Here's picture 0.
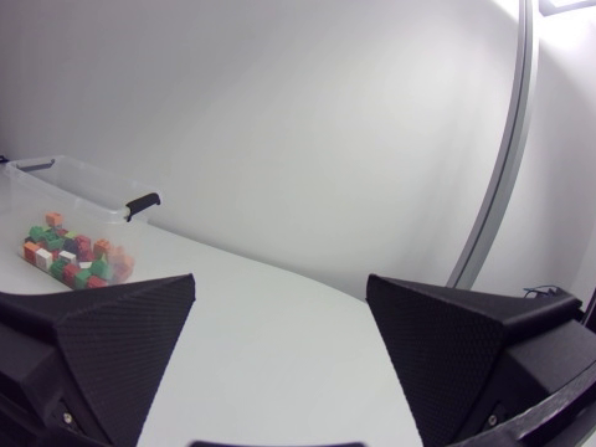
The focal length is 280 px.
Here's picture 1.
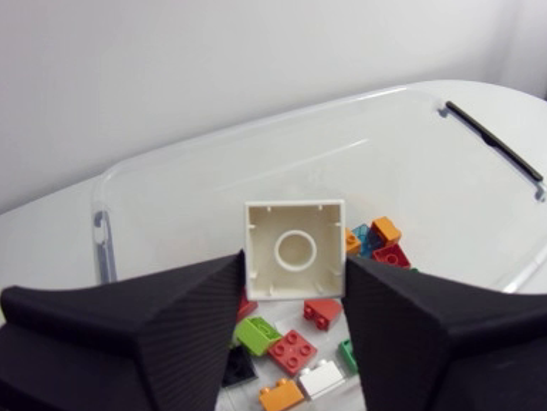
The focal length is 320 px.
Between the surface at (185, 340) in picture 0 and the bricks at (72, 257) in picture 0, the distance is 22.6 cm.
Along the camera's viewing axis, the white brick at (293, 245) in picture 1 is 10.2 cm out.
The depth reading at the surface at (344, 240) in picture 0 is 82.5 cm.
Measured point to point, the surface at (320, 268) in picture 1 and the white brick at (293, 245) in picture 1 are 1.2 cm apart.
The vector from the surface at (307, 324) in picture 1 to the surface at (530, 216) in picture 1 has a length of 21.9 cm.
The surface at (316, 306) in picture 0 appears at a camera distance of 66.5 cm.
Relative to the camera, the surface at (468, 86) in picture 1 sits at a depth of 61.4 cm.
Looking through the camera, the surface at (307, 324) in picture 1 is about 29.6 cm away.
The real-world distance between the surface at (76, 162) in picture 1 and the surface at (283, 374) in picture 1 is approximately 42.4 cm.
